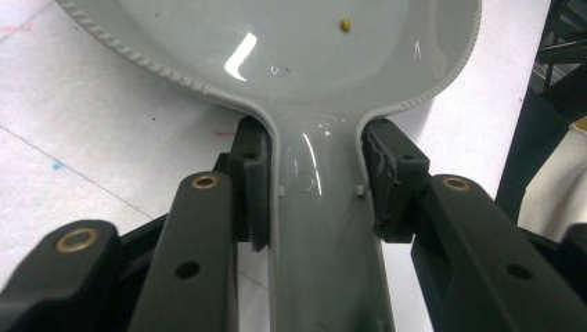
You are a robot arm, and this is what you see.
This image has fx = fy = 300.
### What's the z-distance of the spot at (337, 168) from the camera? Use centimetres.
~9.1 centimetres

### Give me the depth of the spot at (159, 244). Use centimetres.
~5.7 centimetres

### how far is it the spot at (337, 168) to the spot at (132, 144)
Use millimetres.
~72 millimetres

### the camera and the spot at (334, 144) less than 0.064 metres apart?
nope

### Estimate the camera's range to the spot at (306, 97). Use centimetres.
~11.6 centimetres

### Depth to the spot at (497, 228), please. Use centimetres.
~6.2 centimetres

